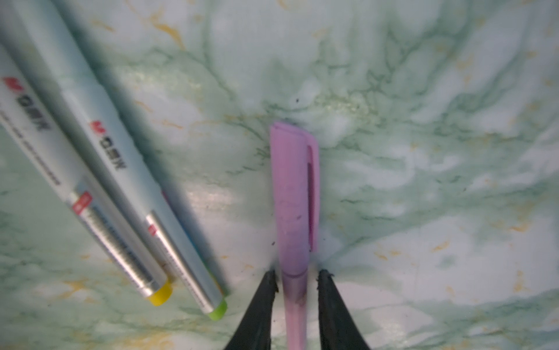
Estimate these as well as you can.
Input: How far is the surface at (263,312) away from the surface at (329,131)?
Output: About 63 millimetres.
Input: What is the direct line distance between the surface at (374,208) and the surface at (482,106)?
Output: About 54 millimetres.
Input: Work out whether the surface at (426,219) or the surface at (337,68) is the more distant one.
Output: The surface at (426,219).
